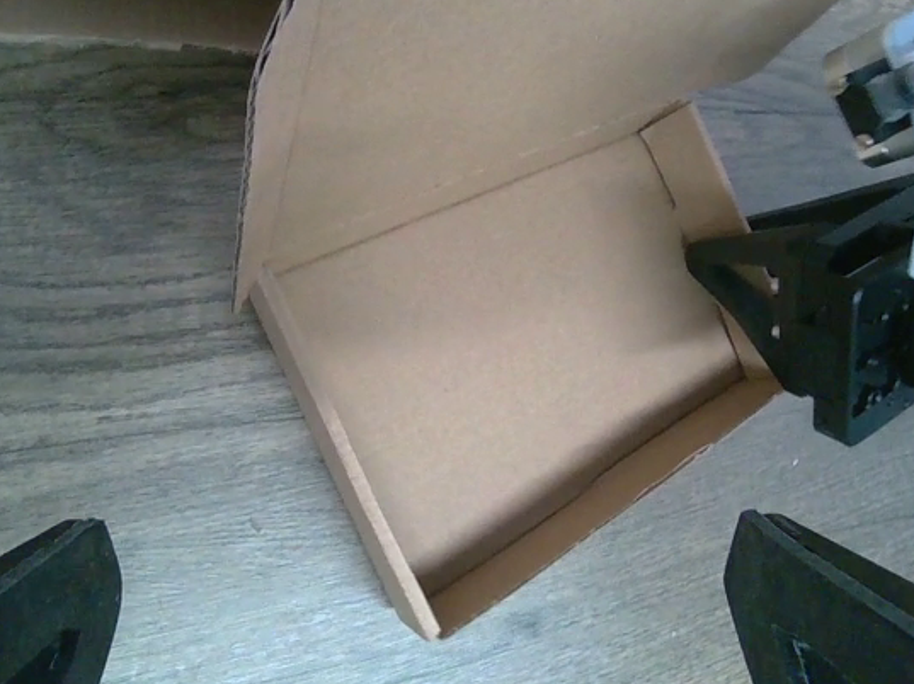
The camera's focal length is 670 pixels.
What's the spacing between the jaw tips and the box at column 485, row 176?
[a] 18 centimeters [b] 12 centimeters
a
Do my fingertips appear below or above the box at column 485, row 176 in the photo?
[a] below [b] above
a
